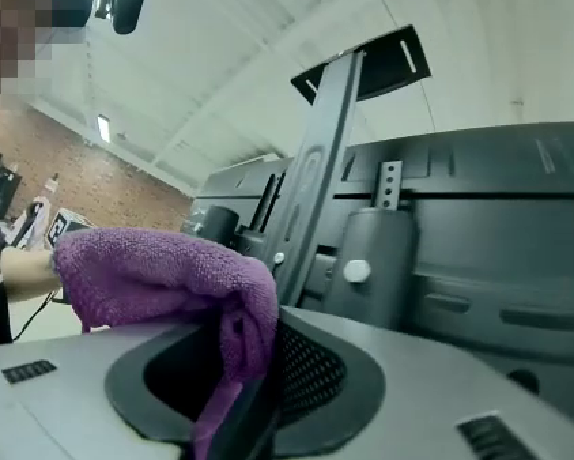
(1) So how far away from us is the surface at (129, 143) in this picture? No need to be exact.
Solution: 305cm
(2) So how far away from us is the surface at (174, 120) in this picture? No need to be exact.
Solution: 224cm
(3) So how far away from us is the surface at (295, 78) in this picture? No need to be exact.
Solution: 34cm
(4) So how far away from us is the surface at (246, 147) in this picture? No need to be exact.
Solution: 253cm
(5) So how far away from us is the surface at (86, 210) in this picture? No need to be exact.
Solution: 273cm
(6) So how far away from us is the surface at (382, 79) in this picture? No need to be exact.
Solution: 30cm
